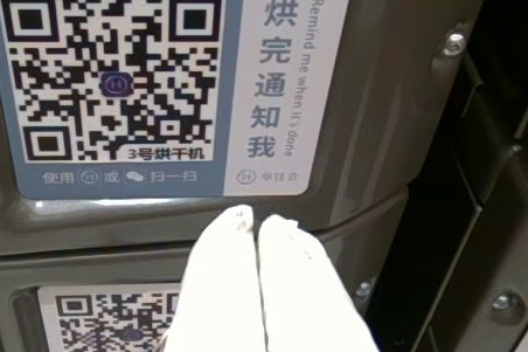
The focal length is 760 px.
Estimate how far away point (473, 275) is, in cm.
37.4
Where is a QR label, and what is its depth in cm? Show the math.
Position in the image: (115, 52)
Endpoints: (11, 77), (220, 77)
Span in pixels = 220 − 11 = 209 px
Actual span ≈ 6.5 cm
Distance = focal length × actual span ÷ span in pixels = 760 × 6.5 ÷ 209 = 23.6 cm
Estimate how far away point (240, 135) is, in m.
0.26
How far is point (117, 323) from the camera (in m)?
0.34
